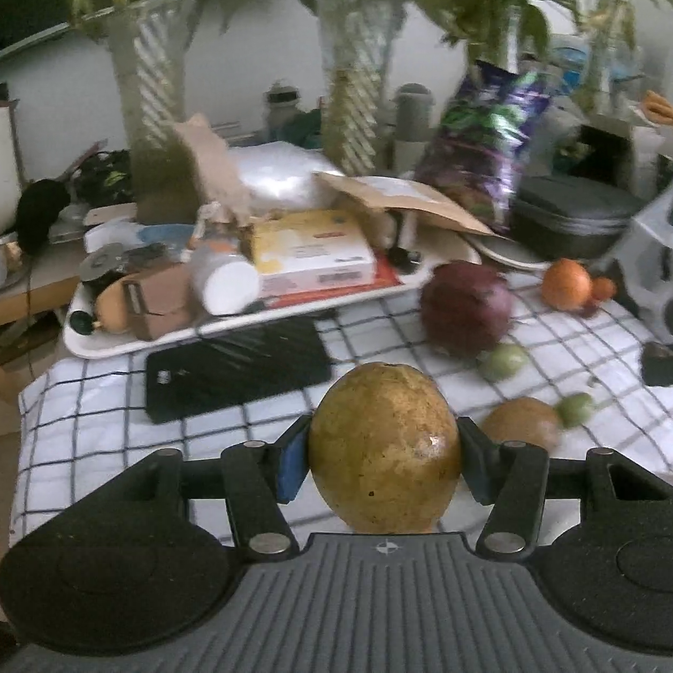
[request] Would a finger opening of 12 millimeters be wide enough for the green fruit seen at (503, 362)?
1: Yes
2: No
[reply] 2
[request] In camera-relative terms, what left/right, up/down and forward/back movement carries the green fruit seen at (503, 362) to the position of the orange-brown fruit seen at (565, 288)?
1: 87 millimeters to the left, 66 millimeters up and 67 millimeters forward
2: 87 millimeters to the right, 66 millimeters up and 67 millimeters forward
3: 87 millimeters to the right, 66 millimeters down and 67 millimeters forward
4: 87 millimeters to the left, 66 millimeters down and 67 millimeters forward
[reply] 2
